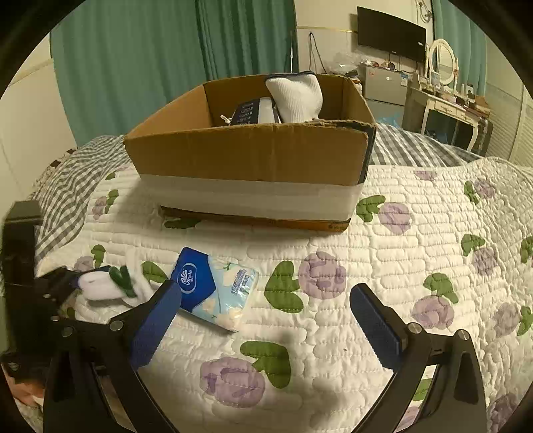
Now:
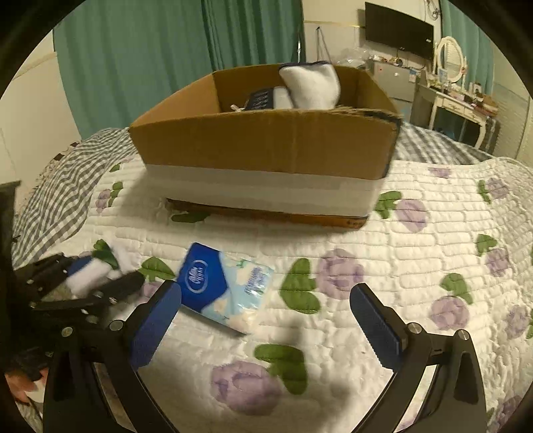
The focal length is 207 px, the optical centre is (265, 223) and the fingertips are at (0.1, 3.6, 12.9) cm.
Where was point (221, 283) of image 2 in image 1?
[210, 285]
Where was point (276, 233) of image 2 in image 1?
[262, 238]
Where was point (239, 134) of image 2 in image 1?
[223, 147]
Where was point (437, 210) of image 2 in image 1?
[421, 212]
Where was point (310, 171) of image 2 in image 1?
[290, 179]
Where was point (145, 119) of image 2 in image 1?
[139, 132]
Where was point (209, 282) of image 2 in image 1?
[198, 284]
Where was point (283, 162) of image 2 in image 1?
[264, 172]
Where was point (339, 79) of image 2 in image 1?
[321, 89]
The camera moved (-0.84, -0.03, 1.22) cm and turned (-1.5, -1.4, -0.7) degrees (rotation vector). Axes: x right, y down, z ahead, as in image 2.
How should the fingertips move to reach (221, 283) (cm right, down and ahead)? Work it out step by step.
In image 1: (210, 285)
Lens distortion: small
Corrected for the turn = (210, 285) rotated by (1.5, 1.4, 0.7) degrees = (215, 278)
Disparity in x = 215 − 221 = -6 px, too small to triangulate
Estimated depth ≈ 14.3 cm
Right of the camera ≈ -3.2 cm
Down from the camera ≈ 4.4 cm
From the fingertips = (right, down, depth) − fingertips = (-3.2, 4.4, 14.3) − (0.1, 3.6, 12.9) = (-3.3, 0.8, 1.4) cm
If I closed now, would that point be between the fingertips? maybe
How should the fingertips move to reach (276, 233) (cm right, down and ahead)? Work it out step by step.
In image 1: (262, 238)
Lens distortion: small
Corrected for the turn = (262, 238) rotated by (1.5, 1.4, 0.7) degrees = (267, 233)
Disparity in x = 267 − 276 = -9 px, too small to triangulate
Estimated depth ≈ 18.7 cm
Right of the camera = (x − centre x) × depth ÷ focal length = (276 − 265) × 18.7 ÷ 207 = 1.0 cm
Down from the camera = (y − centre y) × depth ÷ focal length = (233 − 223) × 18.7 ÷ 207 = 0.9 cm
From the fingertips = (right, down, depth) − fingertips = (1.0, 0.9, 18.7) − (0.1, 3.6, 12.9) = (0.9, -2.7, 5.8) cm
If I closed now, would that point be between the fingertips? no
